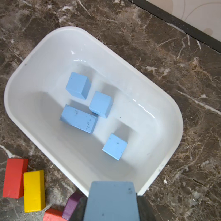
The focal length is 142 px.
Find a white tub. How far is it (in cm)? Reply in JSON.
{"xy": [12, 85], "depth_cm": 21.8}
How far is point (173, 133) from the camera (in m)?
0.196
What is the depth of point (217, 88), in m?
0.255
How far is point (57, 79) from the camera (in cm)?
27.7
